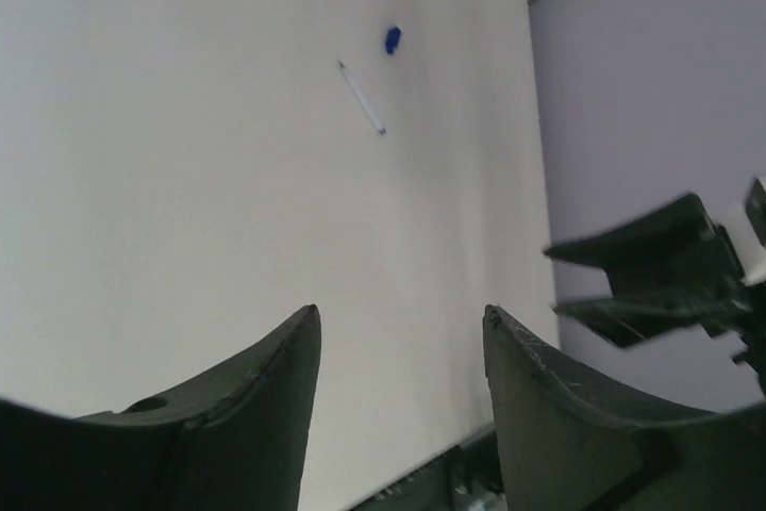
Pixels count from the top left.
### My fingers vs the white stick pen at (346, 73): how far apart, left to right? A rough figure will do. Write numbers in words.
left: six centimetres

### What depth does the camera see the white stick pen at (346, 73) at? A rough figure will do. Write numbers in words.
forty-nine centimetres

